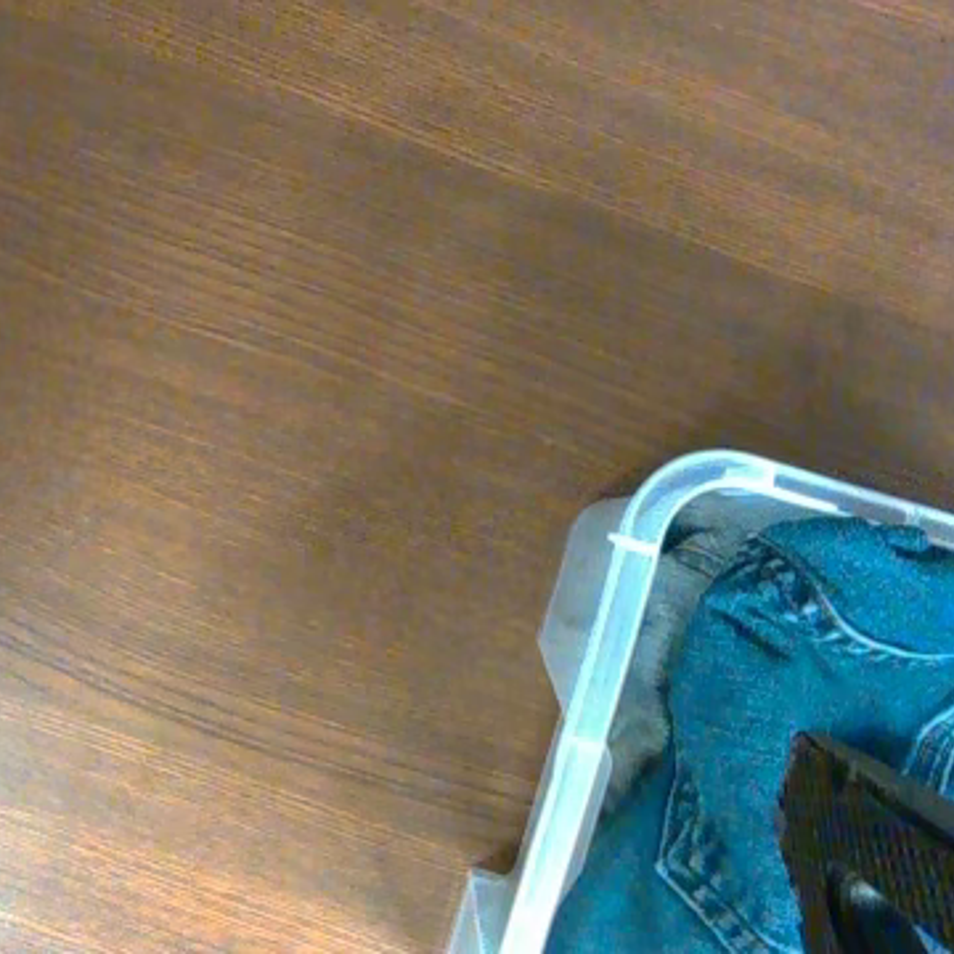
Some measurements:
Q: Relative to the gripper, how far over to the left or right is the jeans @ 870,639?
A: 139 millimeters to the right
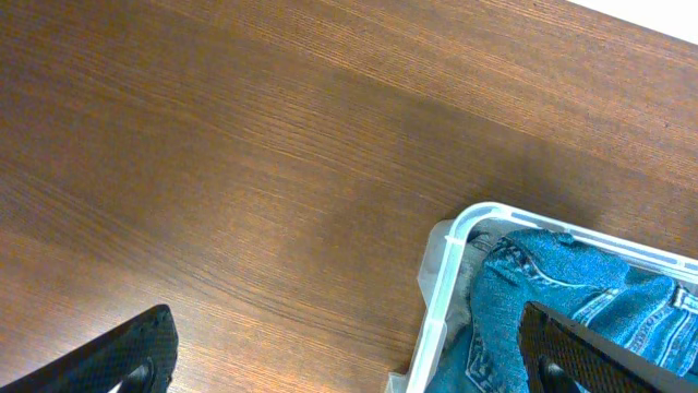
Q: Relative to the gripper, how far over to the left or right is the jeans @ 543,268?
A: 131 millimeters to the right
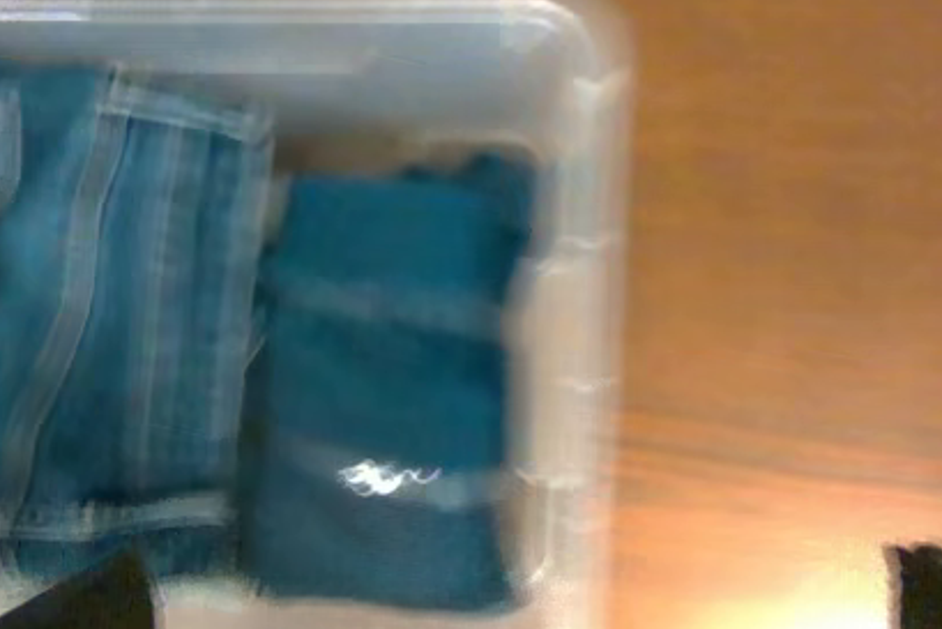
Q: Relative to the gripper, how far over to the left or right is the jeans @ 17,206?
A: 205 millimeters to the left
